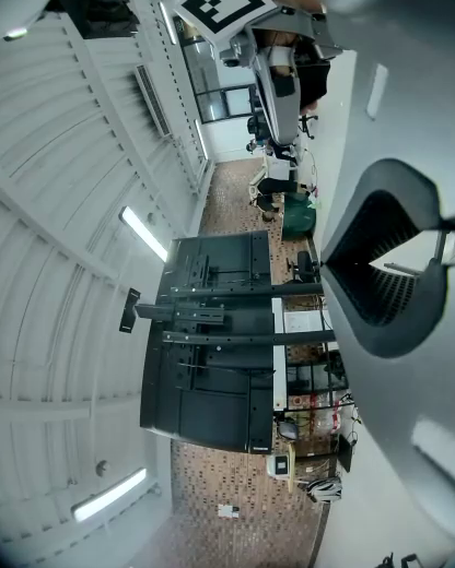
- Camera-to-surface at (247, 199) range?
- Approx. 11.9 ft.
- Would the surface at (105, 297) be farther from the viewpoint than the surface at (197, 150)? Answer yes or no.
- No.
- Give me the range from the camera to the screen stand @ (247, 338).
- Approx. 2.0 ft.
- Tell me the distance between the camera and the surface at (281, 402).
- Approx. 4.2 ft.
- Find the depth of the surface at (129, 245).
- Approx. 7.1 ft.
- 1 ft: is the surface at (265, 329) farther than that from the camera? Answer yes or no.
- Yes.
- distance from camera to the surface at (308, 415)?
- Approx. 4.9 ft.
